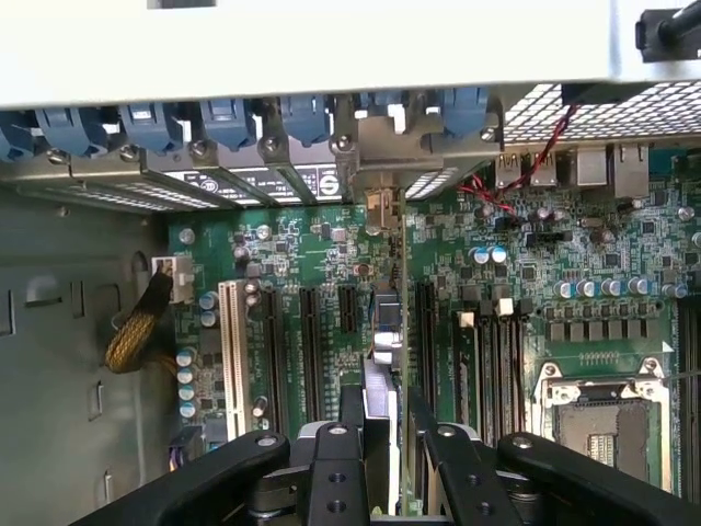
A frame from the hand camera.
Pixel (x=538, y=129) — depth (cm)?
17.4 cm.
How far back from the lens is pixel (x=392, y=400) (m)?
0.131 m.
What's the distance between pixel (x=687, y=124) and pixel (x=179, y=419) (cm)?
27.8 cm.
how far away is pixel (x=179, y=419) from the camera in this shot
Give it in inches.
9.2 in.
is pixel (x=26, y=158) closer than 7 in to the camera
Yes.
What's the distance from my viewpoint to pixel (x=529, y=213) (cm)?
22.9 cm.
